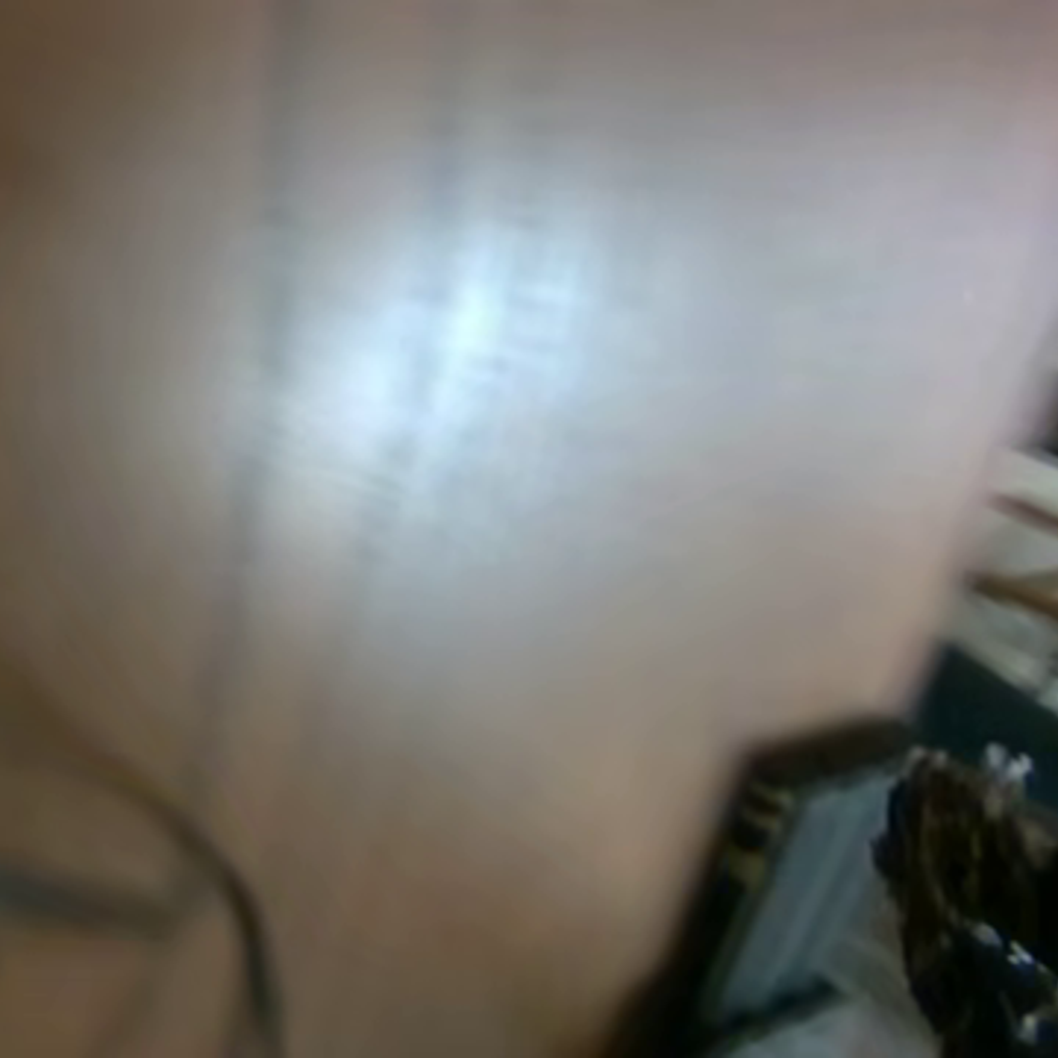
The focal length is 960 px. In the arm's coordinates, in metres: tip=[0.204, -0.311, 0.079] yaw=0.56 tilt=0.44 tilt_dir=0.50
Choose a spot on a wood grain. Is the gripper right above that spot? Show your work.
Wood grain: at (312, 398)
Spot straight below the gripper: (173, 513)
Error right in the picture ≈ 0.026 m
Error up in the picture ≈ 0.018 m
Picture right, in the arm's axes = (cos(yaw), sin(yaw)) = (cos(0.56), sin(0.56)) = (0.847, 0.531)
Picture up, in the arm's axes = (-sin(yaw), cos(yaw)) = (-0.531, 0.847)
Move = error right × picture right + error up × picture up = 0.026 × (0.847, 0.531) + 0.018 × (-0.531, 0.847) = (0.012, 0.029) m
Goal = tip + move = (0.204, -0.311) + (0.012, 0.029) = (0.216, -0.282) m
Length of the move = √(0.012² + 0.029²) = 0.031 m
Lined up (within 0.02 m)? 0.031 ≥ 0.02, so no
